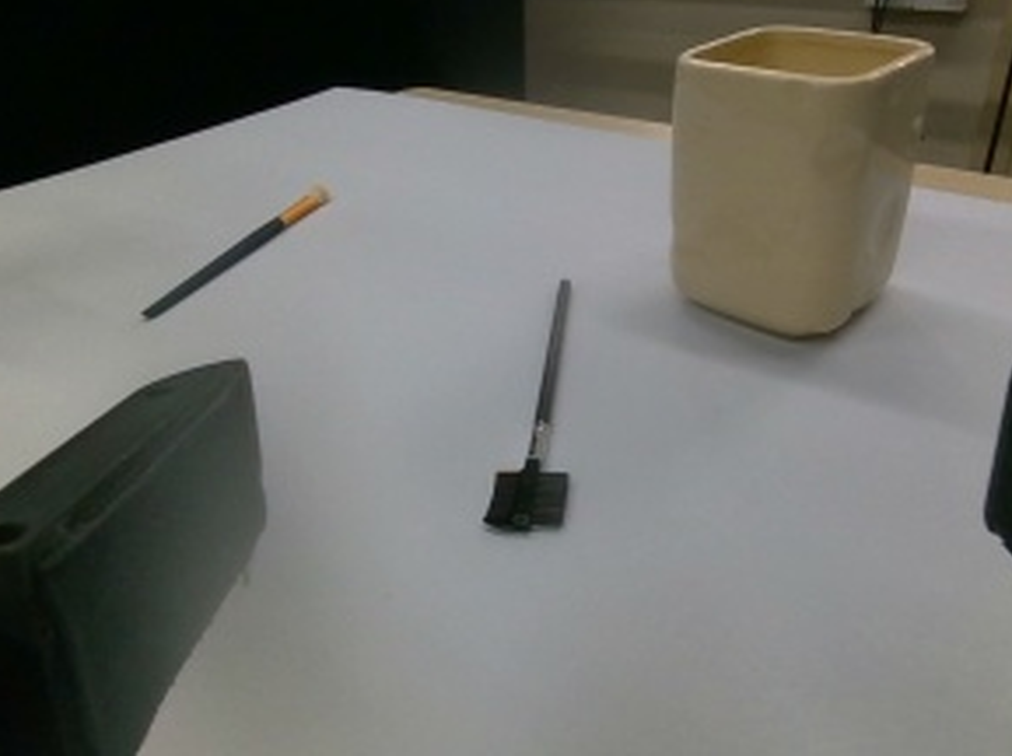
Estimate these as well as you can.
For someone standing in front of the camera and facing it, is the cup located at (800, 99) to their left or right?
left
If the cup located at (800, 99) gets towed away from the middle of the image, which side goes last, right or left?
left
